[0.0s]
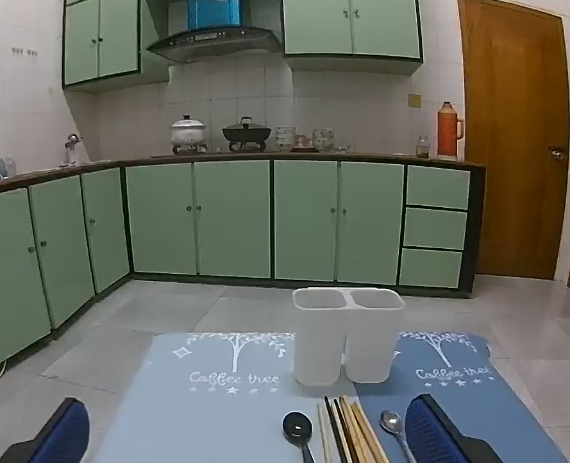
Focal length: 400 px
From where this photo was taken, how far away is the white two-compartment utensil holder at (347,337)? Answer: 0.52 m.
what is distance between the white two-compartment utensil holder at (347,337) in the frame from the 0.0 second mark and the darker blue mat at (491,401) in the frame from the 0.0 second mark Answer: 0.24 m.
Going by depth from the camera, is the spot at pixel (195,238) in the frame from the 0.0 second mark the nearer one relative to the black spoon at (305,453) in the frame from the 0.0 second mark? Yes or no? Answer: No.
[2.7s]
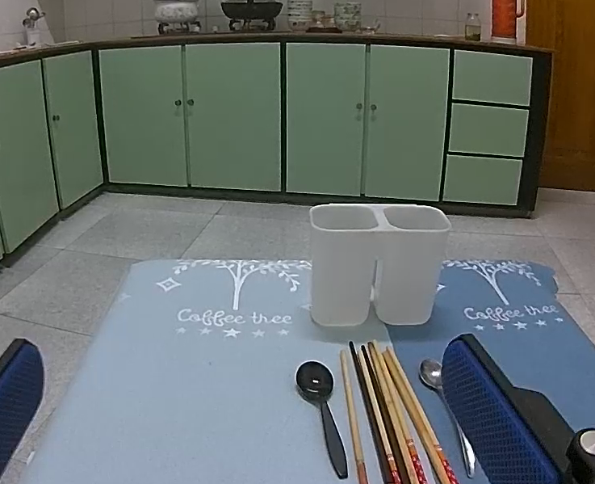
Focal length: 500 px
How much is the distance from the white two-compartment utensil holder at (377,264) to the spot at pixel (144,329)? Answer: 0.27 m.
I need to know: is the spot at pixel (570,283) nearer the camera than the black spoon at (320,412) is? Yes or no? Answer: No.
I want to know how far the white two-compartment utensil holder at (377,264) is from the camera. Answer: 0.54 m.
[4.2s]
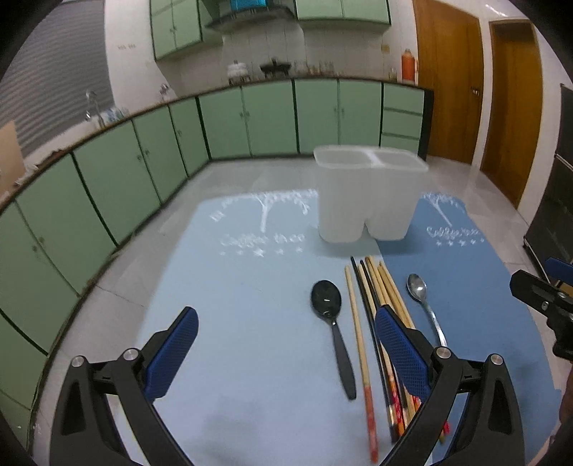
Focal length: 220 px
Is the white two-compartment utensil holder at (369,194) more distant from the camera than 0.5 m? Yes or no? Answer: No.
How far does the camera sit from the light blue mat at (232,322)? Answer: 0.23 m.
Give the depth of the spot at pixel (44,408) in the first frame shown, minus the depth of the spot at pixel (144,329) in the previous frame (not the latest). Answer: 0.57 m.
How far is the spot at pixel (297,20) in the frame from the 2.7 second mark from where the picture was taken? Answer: 2.10 m.
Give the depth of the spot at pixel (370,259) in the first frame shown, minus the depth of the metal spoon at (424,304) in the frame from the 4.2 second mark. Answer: 1.98 m.
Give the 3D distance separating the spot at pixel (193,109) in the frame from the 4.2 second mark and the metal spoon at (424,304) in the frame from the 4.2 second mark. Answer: 2.23 m.
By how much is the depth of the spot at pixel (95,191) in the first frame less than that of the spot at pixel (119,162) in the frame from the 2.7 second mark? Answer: 0.37 m.
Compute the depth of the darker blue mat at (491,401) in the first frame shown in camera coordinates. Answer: 0.47 m.
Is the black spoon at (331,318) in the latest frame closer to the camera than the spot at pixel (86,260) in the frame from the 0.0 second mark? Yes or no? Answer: Yes.
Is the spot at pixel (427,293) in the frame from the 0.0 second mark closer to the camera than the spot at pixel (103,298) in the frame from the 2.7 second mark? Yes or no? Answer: No.
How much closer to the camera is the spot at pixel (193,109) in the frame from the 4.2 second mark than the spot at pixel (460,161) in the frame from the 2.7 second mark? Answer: 0.47 m.
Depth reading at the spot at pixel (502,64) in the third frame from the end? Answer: 2.30 m.
